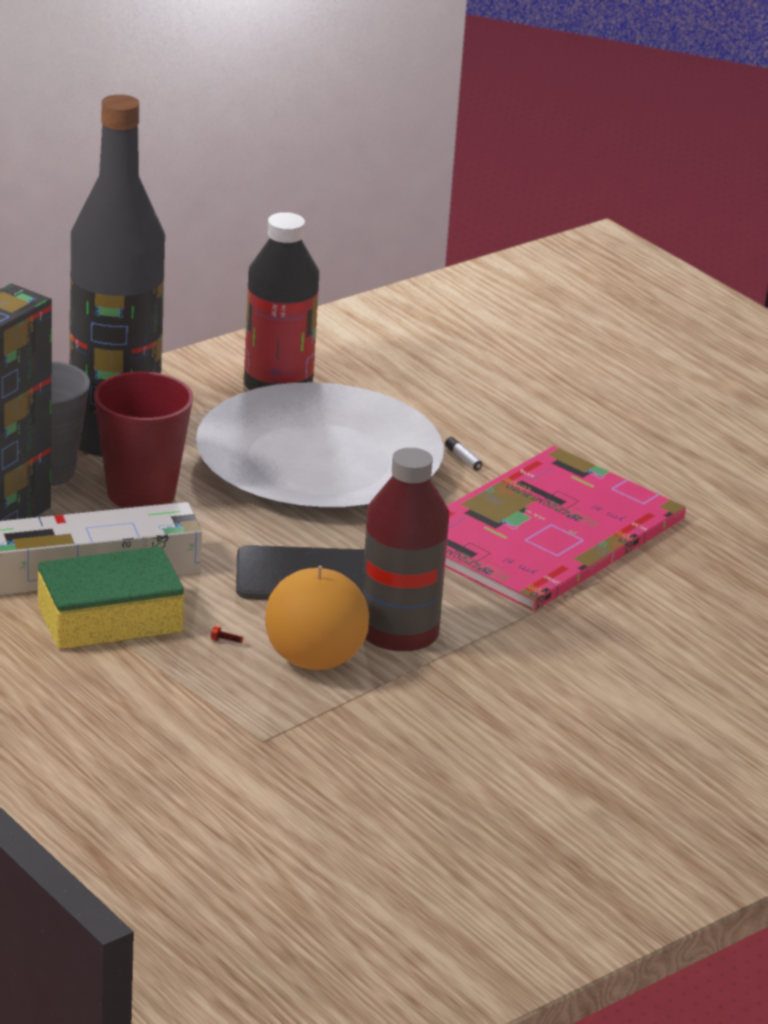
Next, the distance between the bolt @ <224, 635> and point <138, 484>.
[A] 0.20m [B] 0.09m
A
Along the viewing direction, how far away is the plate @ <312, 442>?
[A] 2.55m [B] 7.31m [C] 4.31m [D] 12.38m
A
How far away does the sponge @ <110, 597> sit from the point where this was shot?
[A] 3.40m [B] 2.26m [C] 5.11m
B
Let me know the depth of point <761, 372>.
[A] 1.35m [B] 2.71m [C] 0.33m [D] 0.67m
B
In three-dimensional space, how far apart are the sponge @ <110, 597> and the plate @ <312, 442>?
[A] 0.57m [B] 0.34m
B
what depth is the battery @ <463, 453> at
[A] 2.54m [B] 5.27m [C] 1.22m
A
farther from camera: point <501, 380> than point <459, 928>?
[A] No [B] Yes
B
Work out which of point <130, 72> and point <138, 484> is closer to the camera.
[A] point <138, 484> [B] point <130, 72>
A
